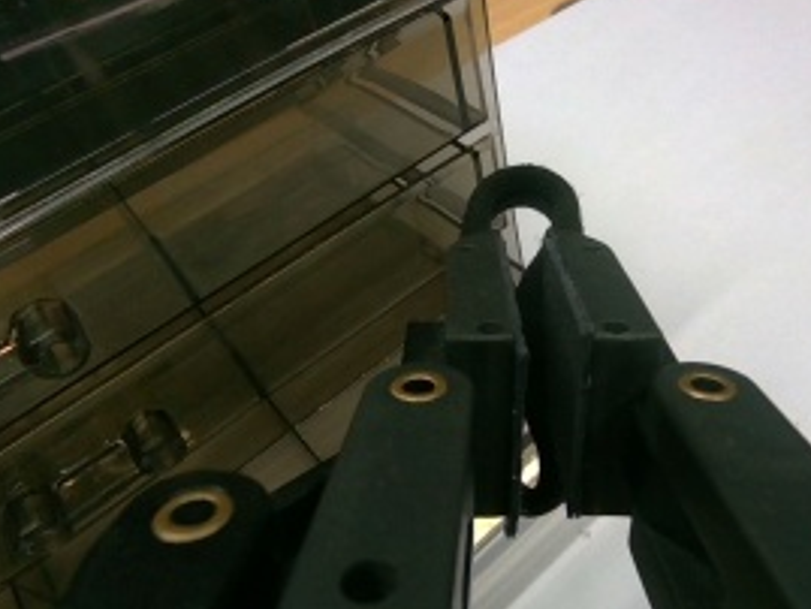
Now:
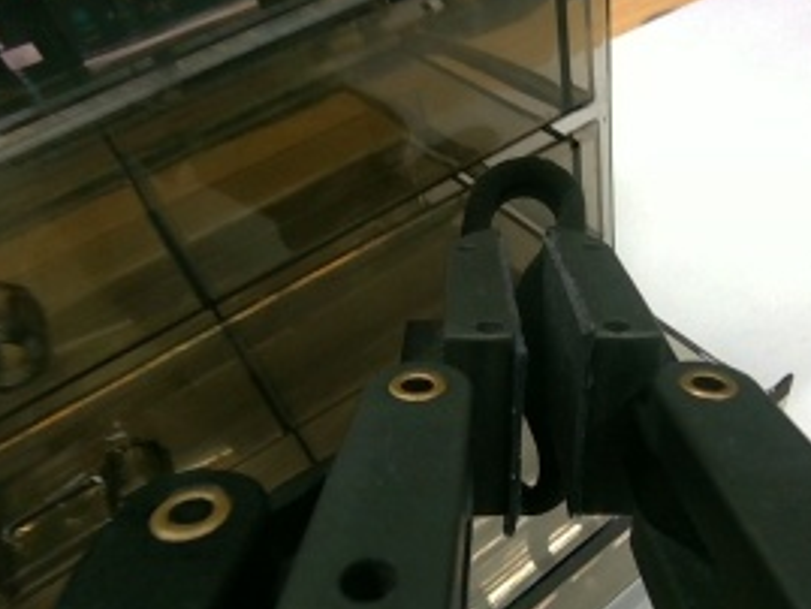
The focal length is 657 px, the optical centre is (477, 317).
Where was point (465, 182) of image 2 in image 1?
[401, 184]
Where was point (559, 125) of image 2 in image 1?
[462, 139]
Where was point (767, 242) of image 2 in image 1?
[654, 211]
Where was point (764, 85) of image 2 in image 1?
[655, 67]
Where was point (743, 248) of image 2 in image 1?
[634, 217]
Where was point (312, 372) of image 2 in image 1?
[281, 347]
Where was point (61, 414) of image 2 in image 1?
[92, 393]
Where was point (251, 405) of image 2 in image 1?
[235, 376]
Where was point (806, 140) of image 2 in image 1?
[689, 117]
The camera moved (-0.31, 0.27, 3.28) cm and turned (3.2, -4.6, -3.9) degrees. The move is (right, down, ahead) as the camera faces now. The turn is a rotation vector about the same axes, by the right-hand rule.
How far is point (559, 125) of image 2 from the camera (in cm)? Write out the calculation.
Match in image 1: (462, 139)
Lens distortion: small
Without the rotation = (462, 139) rotated by (-3.2, 4.6, 3.9) degrees = (525, 179)
Shift in y = 179 − 125 = 54 px
Pixels from centre = 179 − 317 = -138 px
Depth = (focal length × move down − pixels from centre × move ahead) ÷ shift = (657 × 0.27 − (-138) × 3.28) ÷ 54 = (177.39 − (-452.64)) ÷ 54 = 630.03 ÷ 54 = 11.7 cm
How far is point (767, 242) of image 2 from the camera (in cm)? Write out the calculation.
Match in image 1: (654, 211)
Lens distortion: small
Without the rotation = (654, 211) rotated by (-3.2, 4.6, 3.9) degrees = (716, 260)
Shift in x = 716 − 767 = -51 px
Pixels from centre = 716 − 477 = 239 px
Depth = (focal length × move right − pixels from centre × move ahead) ÷ shift = (657 × (-0.31) − 239 × 3.28) ÷ (-51) = (-203.67 − 783.92) ÷ (-51) = -987.59 ÷ (-51) = 19.4 cm
